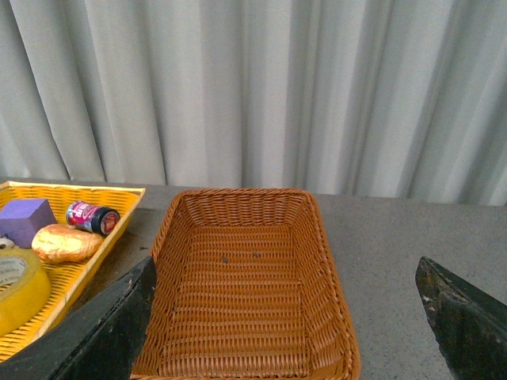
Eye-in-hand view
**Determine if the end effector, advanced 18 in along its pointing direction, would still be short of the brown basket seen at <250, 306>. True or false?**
false

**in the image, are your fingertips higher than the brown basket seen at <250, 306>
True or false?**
true

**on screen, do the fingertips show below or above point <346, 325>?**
above

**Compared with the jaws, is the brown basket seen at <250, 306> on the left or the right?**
left

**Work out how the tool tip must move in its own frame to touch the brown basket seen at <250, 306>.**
left: 0.5 in, down: 10.4 in and forward: 8.1 in

